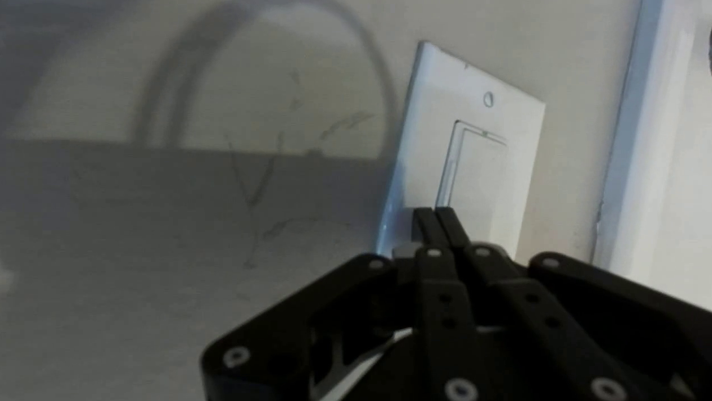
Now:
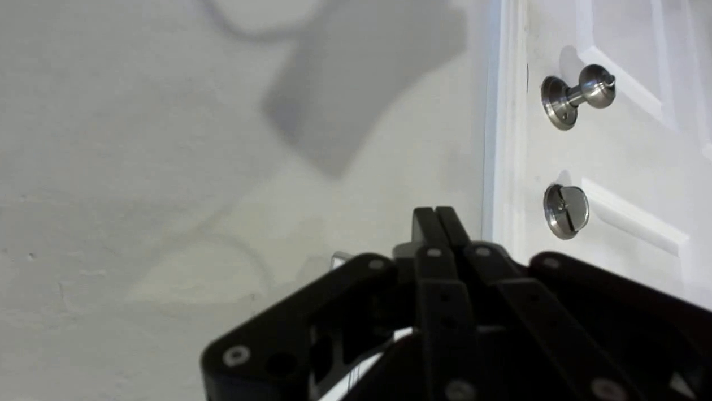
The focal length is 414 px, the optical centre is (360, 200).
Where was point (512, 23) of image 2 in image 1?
out of view
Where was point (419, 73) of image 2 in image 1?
out of view
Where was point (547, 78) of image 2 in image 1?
out of view
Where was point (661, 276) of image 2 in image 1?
out of view
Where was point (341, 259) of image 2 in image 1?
[435, 47]
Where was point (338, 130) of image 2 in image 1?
out of view
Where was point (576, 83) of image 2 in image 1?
out of view
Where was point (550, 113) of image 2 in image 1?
out of view
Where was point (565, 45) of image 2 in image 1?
out of view
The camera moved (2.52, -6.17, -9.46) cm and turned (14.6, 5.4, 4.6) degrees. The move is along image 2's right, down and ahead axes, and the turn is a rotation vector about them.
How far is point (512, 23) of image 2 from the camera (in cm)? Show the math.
Same point in image 1: out of view, so can't triangulate
Estimated depth: about 45.0 cm
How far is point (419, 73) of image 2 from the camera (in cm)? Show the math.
Same point in image 1: out of view, so can't triangulate
Estimated depth: about 36.4 cm
